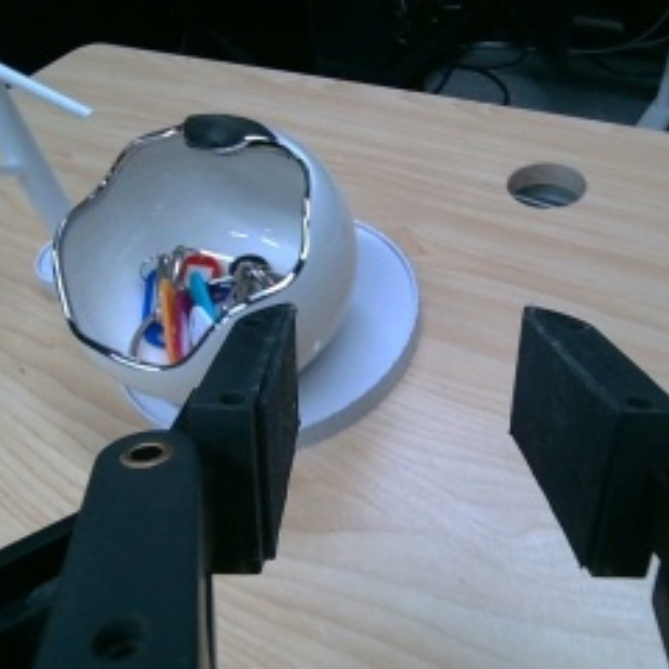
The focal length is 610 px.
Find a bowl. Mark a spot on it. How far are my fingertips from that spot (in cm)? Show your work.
Where the fingertips would meet: at (406, 369), depth ≈ 11.2 cm
Bowl: at (204, 238), depth ≈ 32.5 cm
Ahead = object depth - fingertip depth = 32.5 - 11.2 = 21.3 cm
Right of the fingertips ≈ -9.1 cm
Down from the fingertips ≈ -5.8 cm
Total distance = √(ahead² + right² + down²) = √(21.3² + (-9.1)² + (-5.8)²) = 23.9 cm
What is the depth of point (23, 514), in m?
0.284
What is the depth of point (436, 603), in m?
0.233
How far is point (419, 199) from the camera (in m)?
0.401
